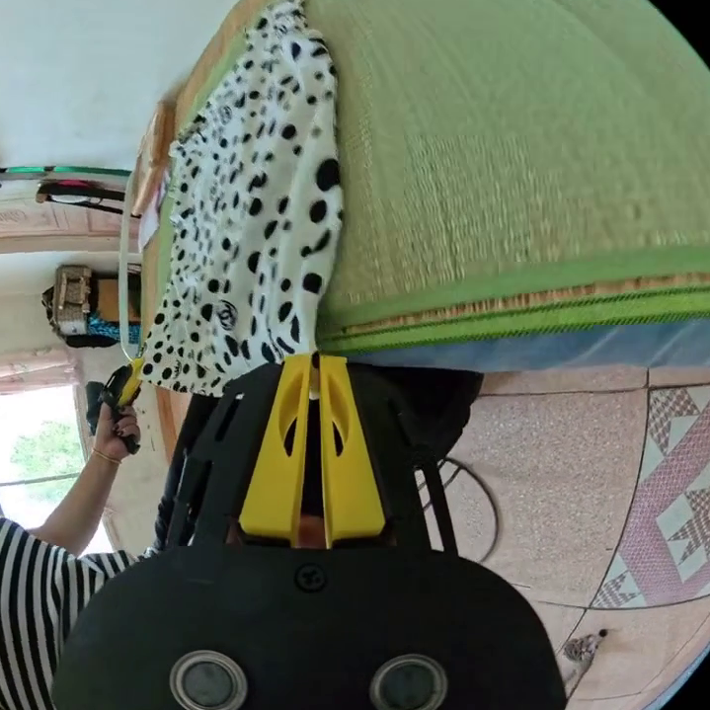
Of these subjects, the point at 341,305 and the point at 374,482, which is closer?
the point at 374,482

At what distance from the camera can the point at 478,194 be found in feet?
0.465

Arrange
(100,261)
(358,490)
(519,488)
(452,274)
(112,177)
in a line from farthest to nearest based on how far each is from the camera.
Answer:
1. (100,261)
2. (112,177)
3. (519,488)
4. (452,274)
5. (358,490)

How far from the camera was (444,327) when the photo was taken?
16.4cm

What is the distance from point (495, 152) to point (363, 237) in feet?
0.357

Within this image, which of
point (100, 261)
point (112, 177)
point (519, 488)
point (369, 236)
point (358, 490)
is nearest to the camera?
point (358, 490)

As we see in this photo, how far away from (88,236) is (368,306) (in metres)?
2.333

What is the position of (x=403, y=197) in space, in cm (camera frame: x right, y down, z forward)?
(3.6, -10.8, 17.3)

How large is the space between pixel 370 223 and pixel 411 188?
39 millimetres

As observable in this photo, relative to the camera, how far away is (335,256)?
213mm

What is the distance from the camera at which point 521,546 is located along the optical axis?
0.582m

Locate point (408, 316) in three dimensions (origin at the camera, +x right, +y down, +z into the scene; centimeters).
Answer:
(3.5, -2.5, 17.8)

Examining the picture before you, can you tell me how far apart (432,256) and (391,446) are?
12.7 centimetres

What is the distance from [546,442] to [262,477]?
2.411ft

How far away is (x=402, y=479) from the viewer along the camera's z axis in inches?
2.77

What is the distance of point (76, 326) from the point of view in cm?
151.9

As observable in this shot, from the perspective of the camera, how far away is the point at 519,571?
0.572 m

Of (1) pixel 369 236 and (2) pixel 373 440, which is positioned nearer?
(2) pixel 373 440

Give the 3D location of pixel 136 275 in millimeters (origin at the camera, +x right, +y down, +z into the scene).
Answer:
(-1871, -729, 1847)

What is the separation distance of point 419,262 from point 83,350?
3.251m

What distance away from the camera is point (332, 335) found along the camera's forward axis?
0.219 m

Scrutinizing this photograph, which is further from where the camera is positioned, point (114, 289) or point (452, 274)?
point (114, 289)

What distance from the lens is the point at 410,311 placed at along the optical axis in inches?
6.95
